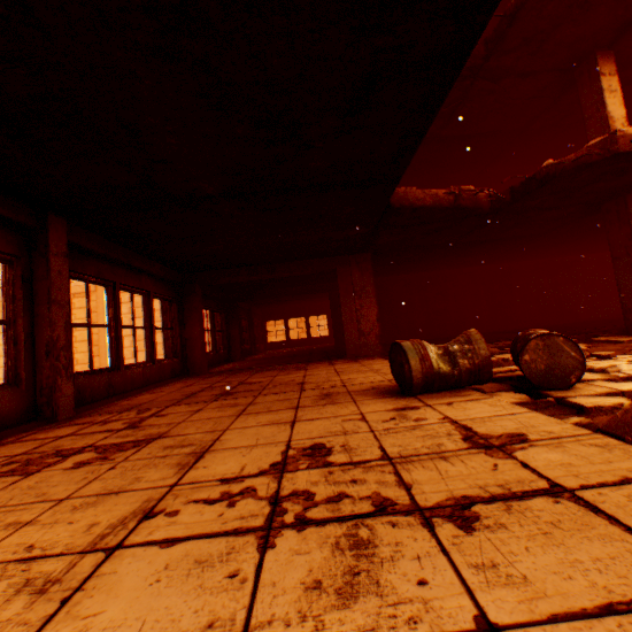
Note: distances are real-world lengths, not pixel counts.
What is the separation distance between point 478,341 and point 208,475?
2.67 metres

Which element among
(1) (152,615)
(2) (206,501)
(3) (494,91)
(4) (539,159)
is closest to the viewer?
(1) (152,615)

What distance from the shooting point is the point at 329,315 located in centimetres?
2459

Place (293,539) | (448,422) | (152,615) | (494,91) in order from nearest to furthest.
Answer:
(152,615) → (293,539) → (448,422) → (494,91)

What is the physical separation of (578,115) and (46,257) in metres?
12.5

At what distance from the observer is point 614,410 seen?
9.27ft

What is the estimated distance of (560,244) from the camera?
11631 millimetres

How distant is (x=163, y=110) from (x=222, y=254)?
5142 millimetres

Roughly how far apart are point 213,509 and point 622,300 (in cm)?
882

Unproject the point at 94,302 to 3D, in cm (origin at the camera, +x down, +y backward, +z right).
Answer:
(-177, -4463, -2672)

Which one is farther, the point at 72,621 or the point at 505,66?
the point at 505,66

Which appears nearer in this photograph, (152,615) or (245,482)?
(152,615)

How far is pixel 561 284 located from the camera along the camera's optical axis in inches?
578

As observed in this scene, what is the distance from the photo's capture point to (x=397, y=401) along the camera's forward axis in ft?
11.0

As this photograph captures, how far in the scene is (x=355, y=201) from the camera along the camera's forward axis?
562cm

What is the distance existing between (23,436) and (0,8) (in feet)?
12.0

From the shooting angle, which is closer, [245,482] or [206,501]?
[206,501]

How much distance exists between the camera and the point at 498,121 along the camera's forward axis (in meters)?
9.35

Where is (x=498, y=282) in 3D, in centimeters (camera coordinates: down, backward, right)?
(-141, -1466, 733)

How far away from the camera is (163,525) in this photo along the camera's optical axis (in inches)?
59.6

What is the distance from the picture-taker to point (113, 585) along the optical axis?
1.17 m

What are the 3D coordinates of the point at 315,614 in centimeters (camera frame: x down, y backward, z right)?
(73, -95, 0)

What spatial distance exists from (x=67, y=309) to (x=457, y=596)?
17.6 feet
